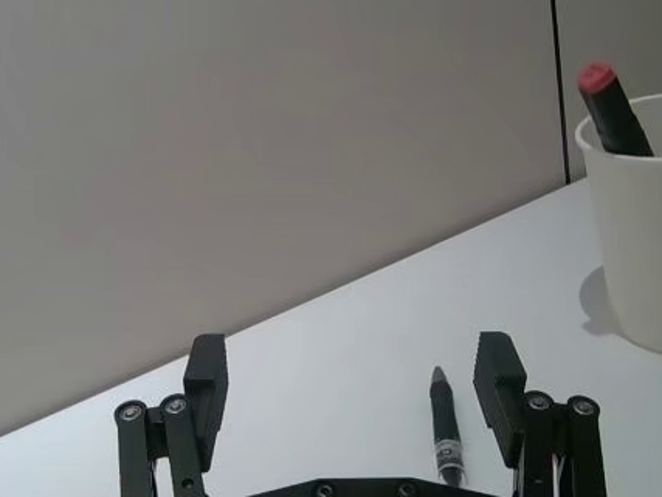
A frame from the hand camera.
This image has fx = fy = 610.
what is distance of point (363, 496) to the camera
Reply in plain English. The depth of point (363, 496) is 4.6 inches.
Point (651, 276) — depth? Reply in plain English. From the lens, point (651, 276) is about 11.2 inches away.
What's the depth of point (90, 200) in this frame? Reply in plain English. From the lens, point (90, 200) is about 14.1 inches away.
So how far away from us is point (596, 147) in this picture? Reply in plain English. The range from the camera to point (596, 147) is 11.9 inches.
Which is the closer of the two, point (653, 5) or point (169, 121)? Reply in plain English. Between point (653, 5) and point (169, 121), the one closer to the camera is point (169, 121).
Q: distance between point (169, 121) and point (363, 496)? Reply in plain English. Straight-line distance, point (169, 121) to point (363, 496): 11.5 inches.
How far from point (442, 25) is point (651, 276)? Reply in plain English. Between point (651, 276) and point (442, 25), the distance is 8.6 inches.
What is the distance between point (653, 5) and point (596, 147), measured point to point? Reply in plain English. A straight line from point (653, 5) to point (596, 147) would be 10.1 inches long.
